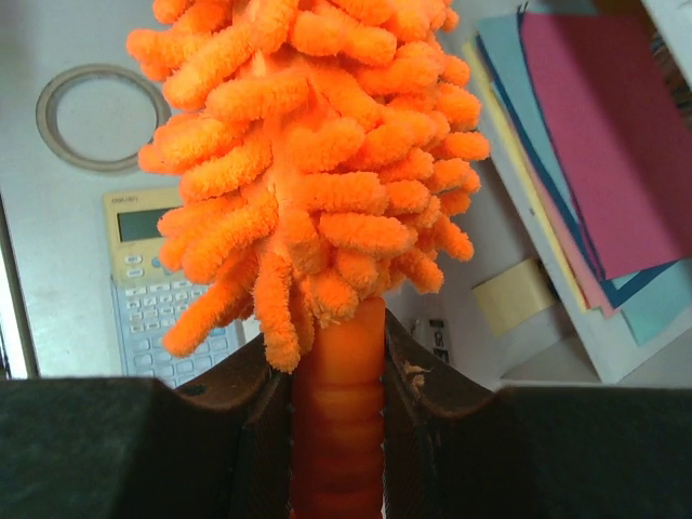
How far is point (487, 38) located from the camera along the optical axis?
0.982ft

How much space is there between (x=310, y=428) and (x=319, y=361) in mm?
16

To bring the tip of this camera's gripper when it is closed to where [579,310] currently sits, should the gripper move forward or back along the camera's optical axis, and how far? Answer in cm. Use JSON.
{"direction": "forward", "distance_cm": 14.0}

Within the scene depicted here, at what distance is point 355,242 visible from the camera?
0.084 m

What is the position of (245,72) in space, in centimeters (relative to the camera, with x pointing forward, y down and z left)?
(9.1, -4.1, 2.1)

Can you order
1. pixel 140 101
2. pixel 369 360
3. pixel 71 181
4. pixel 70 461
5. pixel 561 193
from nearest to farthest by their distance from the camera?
pixel 70 461
pixel 369 360
pixel 561 193
pixel 71 181
pixel 140 101

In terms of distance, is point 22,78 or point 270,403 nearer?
point 270,403

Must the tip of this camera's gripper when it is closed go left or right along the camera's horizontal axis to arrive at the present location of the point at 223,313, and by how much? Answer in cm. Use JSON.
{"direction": "left", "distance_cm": 2.5}

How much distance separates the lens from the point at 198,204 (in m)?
0.097

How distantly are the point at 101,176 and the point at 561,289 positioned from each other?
0.352 meters

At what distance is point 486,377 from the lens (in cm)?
39.3

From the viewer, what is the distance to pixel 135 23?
367mm

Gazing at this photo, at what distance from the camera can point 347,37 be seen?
0.085 metres

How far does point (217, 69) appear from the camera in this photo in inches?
3.50

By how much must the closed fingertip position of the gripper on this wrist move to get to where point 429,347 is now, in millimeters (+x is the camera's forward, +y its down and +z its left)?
(192, 49, -69)

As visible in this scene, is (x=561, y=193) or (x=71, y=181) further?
(x=71, y=181)

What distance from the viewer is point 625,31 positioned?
36.6cm

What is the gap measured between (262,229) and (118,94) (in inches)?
13.24

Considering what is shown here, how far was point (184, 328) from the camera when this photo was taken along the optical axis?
0.090 meters

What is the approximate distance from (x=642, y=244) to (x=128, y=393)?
1.175 feet

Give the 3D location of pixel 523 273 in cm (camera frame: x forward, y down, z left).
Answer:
(42.4, 0.9, -17.8)

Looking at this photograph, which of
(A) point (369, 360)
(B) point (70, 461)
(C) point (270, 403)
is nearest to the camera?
(B) point (70, 461)

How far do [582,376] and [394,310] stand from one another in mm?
154

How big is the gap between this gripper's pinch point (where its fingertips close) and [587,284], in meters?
0.215

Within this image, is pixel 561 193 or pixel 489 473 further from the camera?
pixel 561 193

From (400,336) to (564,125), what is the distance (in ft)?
0.898

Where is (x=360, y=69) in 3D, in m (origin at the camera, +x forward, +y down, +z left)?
(0.090, -0.041, -0.003)
